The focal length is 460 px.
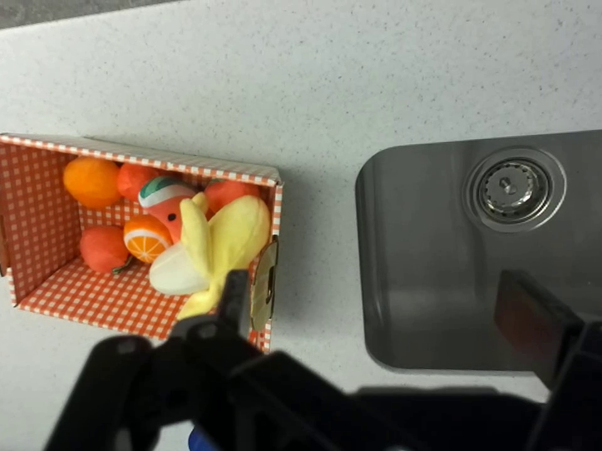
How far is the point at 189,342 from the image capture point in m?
0.111

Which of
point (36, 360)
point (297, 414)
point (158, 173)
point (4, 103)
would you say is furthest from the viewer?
point (36, 360)

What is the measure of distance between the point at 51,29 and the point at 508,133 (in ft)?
1.478

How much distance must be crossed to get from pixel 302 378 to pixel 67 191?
0.471 meters

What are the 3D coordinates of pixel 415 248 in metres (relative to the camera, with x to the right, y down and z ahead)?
(0.158, 0.033, 0.644)

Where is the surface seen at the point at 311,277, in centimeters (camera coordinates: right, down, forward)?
(1.1, 5.8, 51.1)

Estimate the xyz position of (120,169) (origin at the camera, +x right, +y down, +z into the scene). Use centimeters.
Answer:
(-17.7, -5.5, 44.6)

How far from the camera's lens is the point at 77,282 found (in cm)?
48.9

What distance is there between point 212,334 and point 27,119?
1.601ft

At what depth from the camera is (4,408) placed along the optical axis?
2.225ft

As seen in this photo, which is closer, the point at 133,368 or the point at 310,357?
the point at 133,368

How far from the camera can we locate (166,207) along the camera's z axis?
40.5 centimetres

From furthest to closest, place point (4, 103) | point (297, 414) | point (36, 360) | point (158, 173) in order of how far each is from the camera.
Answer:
point (36, 360)
point (4, 103)
point (158, 173)
point (297, 414)

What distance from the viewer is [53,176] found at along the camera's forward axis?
0.460 m

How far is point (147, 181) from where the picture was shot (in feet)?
1.383

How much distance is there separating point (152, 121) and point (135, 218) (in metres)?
0.102

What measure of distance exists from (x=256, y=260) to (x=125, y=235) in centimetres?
16.0

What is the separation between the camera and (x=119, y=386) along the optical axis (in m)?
0.094

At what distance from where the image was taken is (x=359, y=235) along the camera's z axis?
486 mm

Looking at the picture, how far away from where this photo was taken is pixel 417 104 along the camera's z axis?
426mm

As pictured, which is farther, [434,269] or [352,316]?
[434,269]

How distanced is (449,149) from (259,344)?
34.3 cm

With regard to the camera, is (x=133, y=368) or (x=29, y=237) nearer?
(x=133, y=368)
